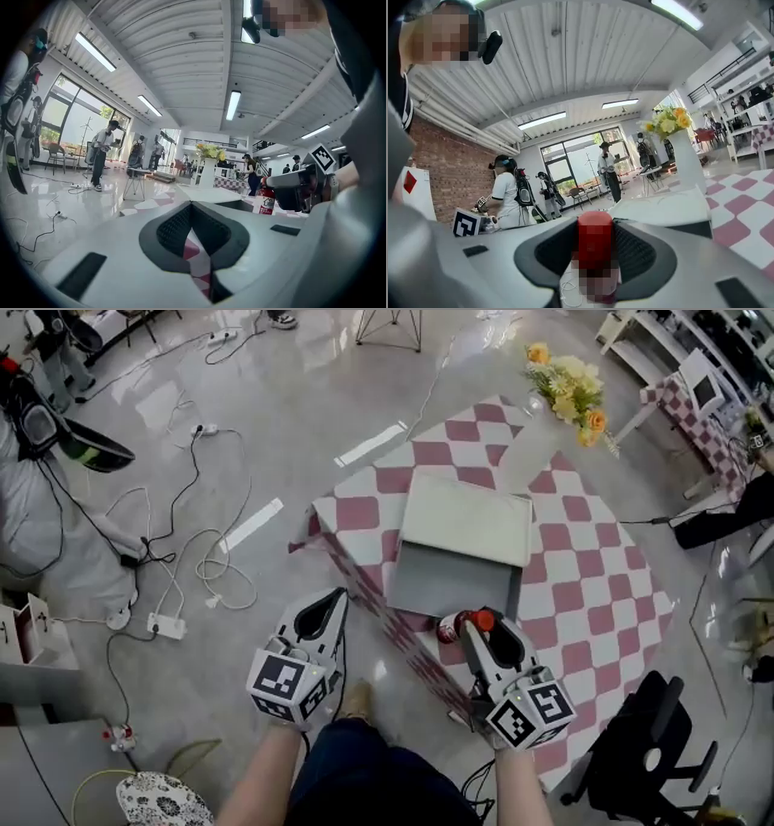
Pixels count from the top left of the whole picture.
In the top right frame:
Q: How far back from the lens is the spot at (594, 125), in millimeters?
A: About 4438 mm
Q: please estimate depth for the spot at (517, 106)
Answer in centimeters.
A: About 232.6 cm
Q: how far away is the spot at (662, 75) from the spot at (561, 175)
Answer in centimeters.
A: About 482.7 cm
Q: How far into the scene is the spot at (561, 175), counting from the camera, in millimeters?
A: About 4183 mm
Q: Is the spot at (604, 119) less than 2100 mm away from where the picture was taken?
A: No
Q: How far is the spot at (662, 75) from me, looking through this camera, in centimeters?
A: About 236.6 cm
